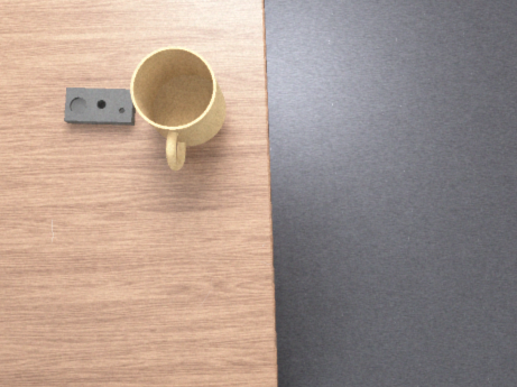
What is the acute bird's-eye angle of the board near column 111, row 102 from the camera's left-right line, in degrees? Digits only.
2
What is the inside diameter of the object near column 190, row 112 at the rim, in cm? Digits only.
8.3
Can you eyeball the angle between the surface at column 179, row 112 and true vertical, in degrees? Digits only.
90
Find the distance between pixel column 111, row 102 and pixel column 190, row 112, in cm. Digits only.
9.0
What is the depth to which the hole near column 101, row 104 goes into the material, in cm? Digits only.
1.1
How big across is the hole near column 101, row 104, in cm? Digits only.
1.1
